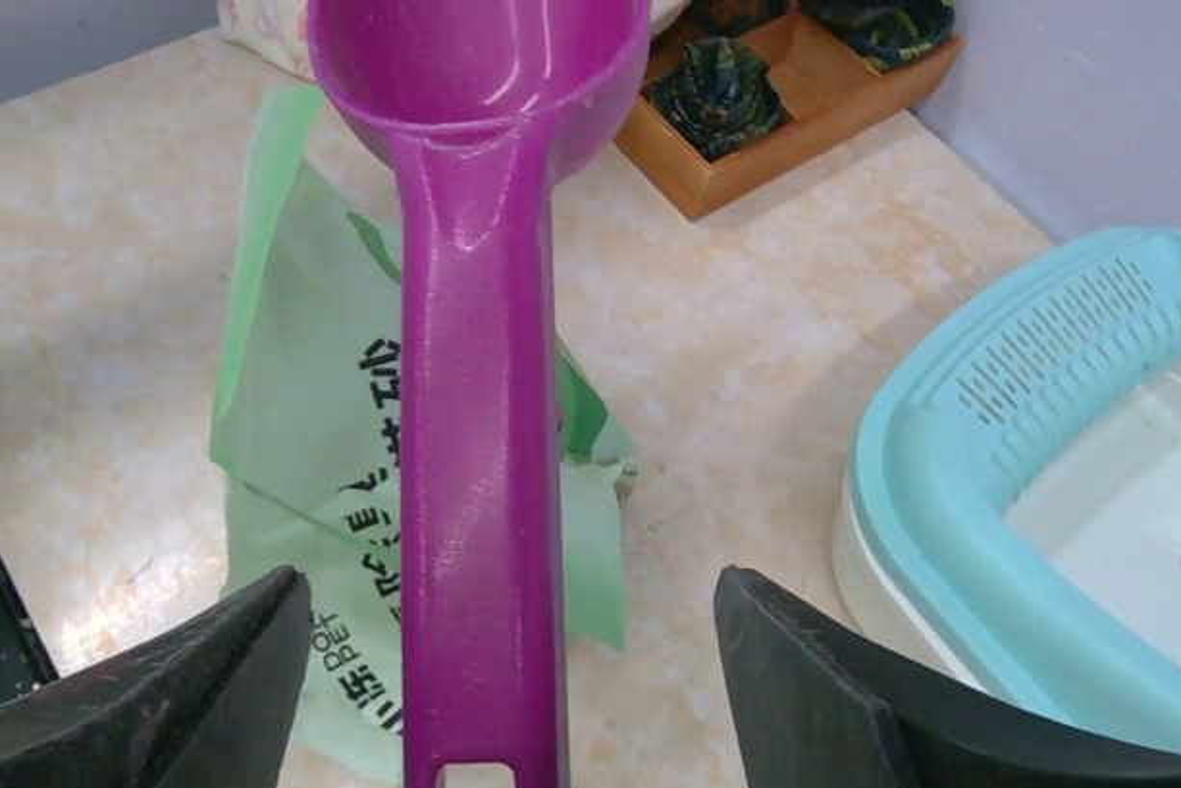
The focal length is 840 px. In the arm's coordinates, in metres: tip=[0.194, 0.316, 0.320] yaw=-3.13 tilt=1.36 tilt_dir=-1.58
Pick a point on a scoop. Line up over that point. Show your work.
Scoop: at (476, 484)
Going straight down, the gripper lands at: (517, 583)
Gap right in the image ≈ -0.009 m
Gap up in the image ≈ -0.001 m
Image right, in the arm's axes = (cos(yaw), sin(yaw)) = (cos(-3.13), sin(-3.13)) = (-1.000, -0.012)
Image up, in the arm's axes = (-sin(yaw), cos(yaw)) = (0.012, -1.000)
Move = gap right × image right + gap up × image up = -0.009 × (-1.000, -0.012) + (-0.001) × (0.012, -1.000) = (0.009, 0.001) m
Target = tip + move = (0.194, 0.316) + (0.009, 0.001) = (0.203, 0.317) m
Distance to move = √(0.009² + 0.001²) = 0.009 m
Lined up before moving (within 0.02 m)? 0.009 < 0.02, so yes
